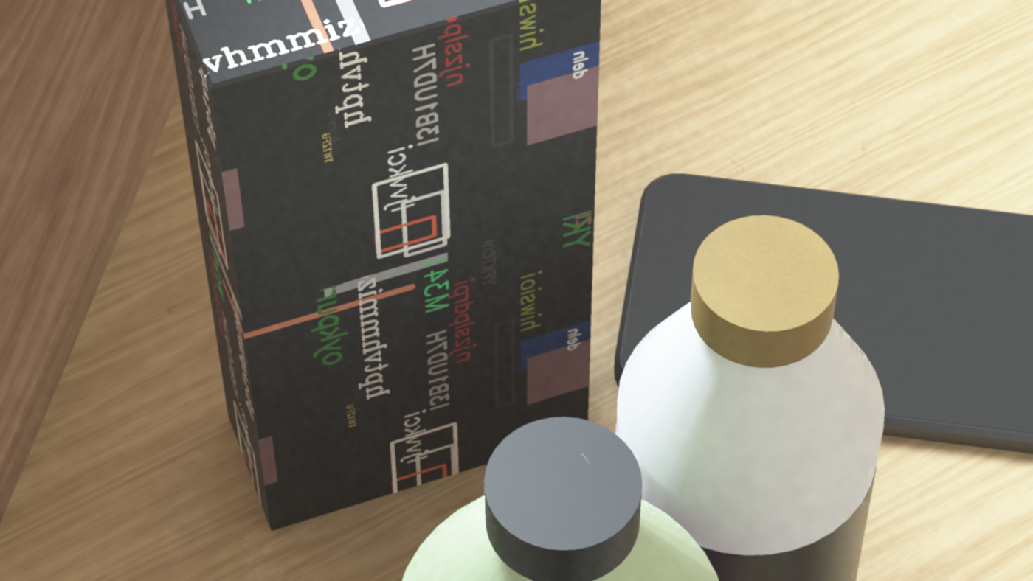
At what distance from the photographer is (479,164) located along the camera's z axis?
641 millimetres

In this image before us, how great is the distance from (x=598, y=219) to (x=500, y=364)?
0.315ft

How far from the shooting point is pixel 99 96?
2.617 ft

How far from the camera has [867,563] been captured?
724mm

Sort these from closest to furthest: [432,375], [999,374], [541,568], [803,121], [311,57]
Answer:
1. [541,568]
2. [311,57]
3. [432,375]
4. [999,374]
5. [803,121]

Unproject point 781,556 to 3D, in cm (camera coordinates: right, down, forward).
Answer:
(5.8, 5.8, 61.8)

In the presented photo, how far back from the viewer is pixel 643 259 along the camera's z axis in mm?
772

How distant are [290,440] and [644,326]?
0.365 ft

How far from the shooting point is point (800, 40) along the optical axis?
0.83 m

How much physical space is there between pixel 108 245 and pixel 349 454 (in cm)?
11.0

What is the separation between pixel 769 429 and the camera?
23.39 inches

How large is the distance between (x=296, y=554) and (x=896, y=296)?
177 mm

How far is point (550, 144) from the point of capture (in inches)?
25.40

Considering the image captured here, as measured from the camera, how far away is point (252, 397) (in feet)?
2.23

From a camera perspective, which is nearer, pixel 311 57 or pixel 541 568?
pixel 541 568

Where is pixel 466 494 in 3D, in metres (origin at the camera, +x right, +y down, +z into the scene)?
(-0.013, 0.053, 0.737)

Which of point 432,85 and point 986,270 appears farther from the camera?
point 986,270
